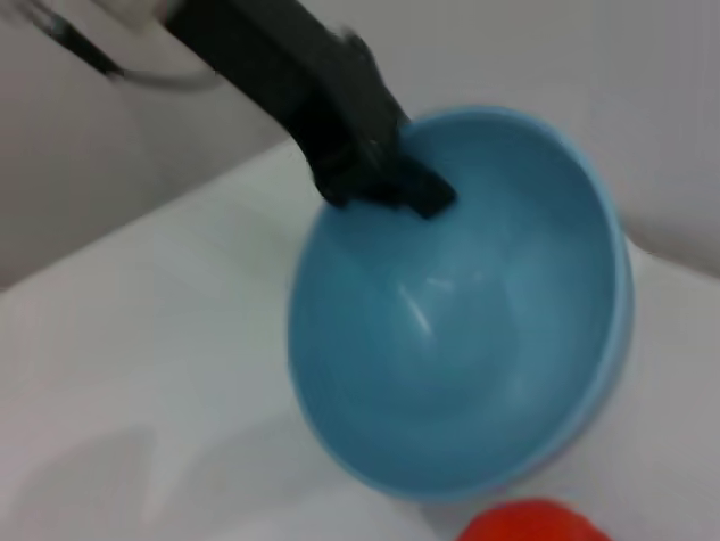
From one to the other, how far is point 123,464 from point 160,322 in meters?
0.124

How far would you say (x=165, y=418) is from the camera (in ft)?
1.402

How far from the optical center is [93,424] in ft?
1.445

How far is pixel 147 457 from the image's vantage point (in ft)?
1.336

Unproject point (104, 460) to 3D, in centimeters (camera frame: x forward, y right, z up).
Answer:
(41.4, -15.2, -11.3)

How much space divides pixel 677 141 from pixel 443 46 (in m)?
0.180

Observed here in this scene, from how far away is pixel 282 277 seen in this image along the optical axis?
0.509 m

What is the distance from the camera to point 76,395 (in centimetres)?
46.8

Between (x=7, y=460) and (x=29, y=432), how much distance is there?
0.022 m

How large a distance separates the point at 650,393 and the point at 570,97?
0.194m

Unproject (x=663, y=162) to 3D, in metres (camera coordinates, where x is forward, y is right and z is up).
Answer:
(0.427, 0.187, 0.067)

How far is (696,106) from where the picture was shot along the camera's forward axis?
1.267ft

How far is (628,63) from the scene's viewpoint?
39.9cm

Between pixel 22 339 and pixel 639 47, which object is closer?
pixel 639 47

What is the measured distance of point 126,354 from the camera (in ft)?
1.599

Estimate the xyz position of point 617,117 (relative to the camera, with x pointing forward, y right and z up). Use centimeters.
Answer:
(43.1, 16.0, 9.5)

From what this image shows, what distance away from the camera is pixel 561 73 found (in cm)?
44.0

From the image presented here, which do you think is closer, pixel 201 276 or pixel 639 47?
pixel 639 47

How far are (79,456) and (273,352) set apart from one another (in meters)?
0.130

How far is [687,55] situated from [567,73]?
3.16 inches
